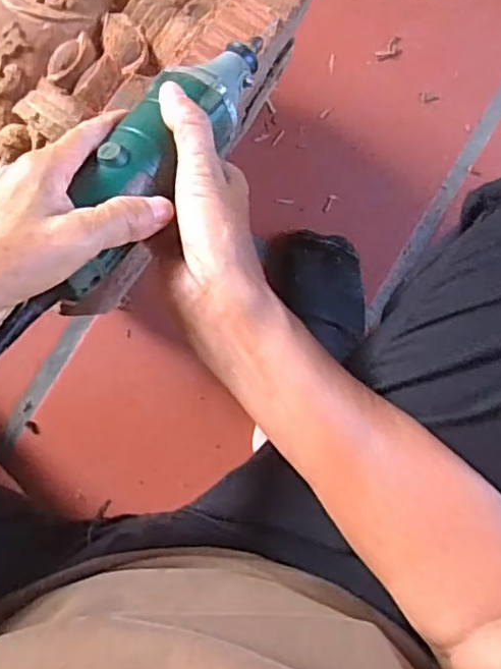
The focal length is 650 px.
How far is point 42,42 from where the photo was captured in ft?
1.381

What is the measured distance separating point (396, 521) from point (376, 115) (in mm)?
460

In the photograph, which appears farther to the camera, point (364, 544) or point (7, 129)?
point (7, 129)

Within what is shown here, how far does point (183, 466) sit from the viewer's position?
0.658 meters

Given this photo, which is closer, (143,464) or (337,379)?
(337,379)

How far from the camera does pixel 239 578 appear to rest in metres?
0.356

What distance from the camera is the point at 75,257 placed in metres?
0.303

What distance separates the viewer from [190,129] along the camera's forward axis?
1.111 ft

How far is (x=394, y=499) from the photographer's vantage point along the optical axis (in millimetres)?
326

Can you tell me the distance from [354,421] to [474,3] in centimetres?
54.8

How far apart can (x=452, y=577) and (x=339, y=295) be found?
0.342 meters

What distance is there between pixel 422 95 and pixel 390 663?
1.774ft

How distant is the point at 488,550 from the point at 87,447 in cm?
42.3

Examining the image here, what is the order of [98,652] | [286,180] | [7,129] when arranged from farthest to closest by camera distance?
[286,180]
[7,129]
[98,652]

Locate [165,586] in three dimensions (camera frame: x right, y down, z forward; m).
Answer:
(-0.043, 0.125, 0.346)

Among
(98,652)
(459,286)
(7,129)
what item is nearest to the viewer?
(98,652)

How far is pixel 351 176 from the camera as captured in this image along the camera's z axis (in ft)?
2.141

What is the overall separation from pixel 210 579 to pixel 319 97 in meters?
0.481

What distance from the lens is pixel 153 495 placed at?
2.167 ft

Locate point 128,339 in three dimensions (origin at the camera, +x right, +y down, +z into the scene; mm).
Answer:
(-119, 3, 639)

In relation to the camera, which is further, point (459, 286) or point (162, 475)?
point (162, 475)

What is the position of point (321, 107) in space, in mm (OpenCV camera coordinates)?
(74, -236, 647)

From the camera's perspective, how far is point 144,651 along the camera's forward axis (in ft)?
0.893
